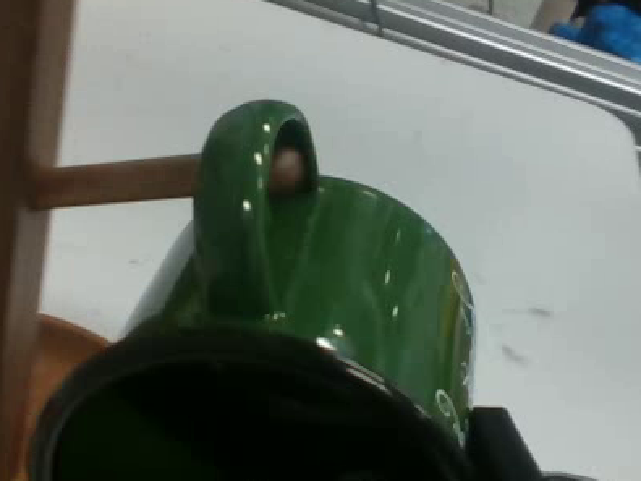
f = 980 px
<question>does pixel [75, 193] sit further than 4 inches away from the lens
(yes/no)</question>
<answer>yes</answer>
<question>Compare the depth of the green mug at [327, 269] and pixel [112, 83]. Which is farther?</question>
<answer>Pixel [112, 83] is further away.</answer>
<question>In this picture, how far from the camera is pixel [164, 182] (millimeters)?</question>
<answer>Depth: 211 millimeters.</answer>
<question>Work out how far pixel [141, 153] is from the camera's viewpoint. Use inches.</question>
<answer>Somewhere near 19.6 inches.</answer>
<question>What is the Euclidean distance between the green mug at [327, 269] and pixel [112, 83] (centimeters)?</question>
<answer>roughly 40.3 centimeters</answer>
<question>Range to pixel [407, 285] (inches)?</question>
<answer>About 6.8 inches.</answer>
